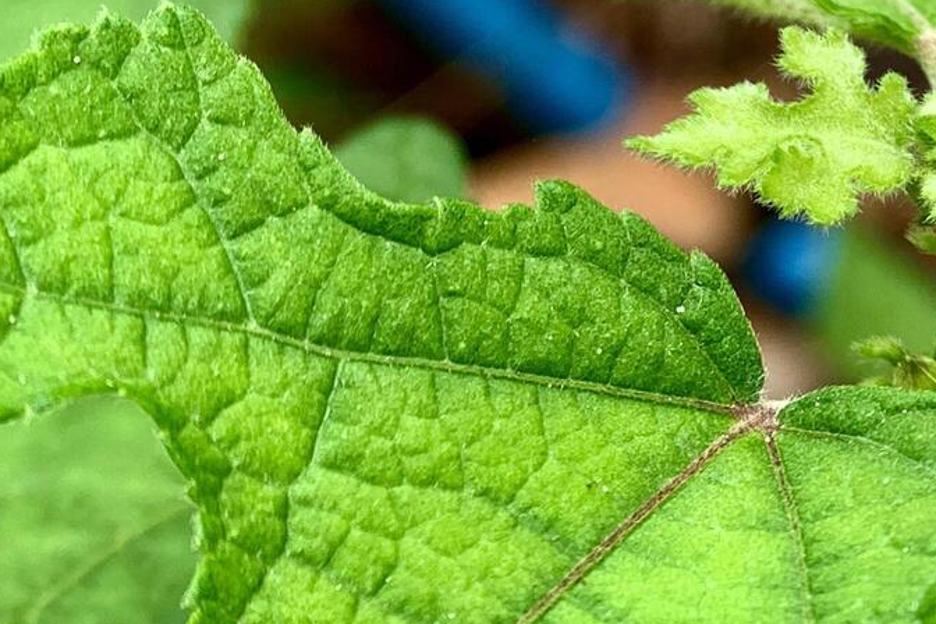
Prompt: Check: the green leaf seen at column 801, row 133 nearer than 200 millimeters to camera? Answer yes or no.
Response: Yes

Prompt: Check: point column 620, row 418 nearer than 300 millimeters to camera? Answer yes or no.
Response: Yes

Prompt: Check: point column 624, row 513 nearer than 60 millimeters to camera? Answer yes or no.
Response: No

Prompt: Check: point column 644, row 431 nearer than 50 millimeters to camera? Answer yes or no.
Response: No

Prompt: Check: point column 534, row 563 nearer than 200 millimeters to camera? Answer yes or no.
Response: Yes

